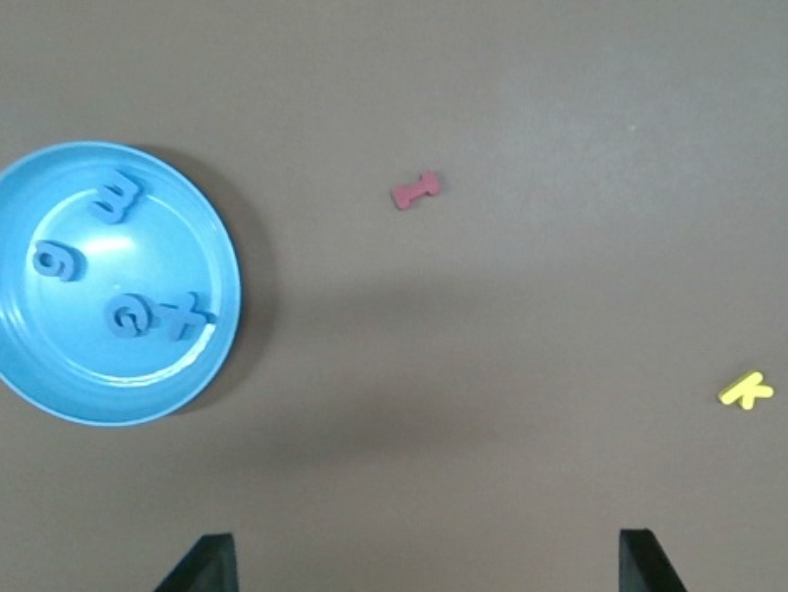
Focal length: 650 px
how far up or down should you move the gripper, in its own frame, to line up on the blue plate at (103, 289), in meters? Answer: up by 0.036 m
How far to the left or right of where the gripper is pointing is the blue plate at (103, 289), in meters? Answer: left by 0.253 m
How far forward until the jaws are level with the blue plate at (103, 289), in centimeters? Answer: 30.9 cm
